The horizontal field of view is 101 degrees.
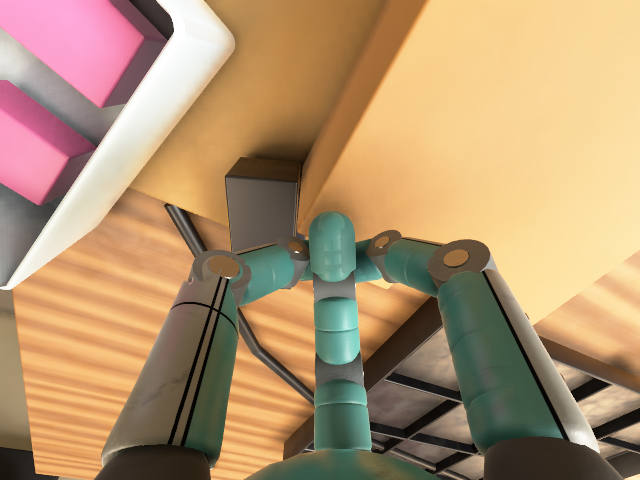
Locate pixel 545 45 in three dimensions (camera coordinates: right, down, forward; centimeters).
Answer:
(8.3, -7.2, 9.8)

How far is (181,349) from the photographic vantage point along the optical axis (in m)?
0.057

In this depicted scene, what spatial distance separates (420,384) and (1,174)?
1.734ft

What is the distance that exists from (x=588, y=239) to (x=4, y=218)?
39.6 centimetres

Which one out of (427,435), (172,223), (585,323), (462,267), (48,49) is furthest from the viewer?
(427,435)

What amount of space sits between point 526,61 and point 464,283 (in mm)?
94

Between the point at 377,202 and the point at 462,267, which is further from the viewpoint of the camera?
the point at 377,202

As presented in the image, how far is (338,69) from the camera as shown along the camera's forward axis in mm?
194

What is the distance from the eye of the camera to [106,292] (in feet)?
1.052

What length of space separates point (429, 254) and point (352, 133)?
0.201 feet

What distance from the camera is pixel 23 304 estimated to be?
32.8 centimetres

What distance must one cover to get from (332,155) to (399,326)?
1.000 ft

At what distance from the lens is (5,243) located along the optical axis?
0.644ft

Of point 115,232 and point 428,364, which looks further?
point 428,364

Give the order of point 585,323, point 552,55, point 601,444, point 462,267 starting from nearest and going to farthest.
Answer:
point 462,267
point 552,55
point 585,323
point 601,444

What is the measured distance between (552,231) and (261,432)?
0.602 m

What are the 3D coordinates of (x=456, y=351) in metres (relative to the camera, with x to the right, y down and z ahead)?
(0.031, 0.025, 0.061)

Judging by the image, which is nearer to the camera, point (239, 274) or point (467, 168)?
point (239, 274)

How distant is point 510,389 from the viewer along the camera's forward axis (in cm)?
4.7

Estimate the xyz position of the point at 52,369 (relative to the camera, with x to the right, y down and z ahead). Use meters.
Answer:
(-0.404, 0.196, 0.402)

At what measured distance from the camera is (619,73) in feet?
0.341

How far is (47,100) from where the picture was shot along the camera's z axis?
0.195m

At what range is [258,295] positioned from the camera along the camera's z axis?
0.090 meters
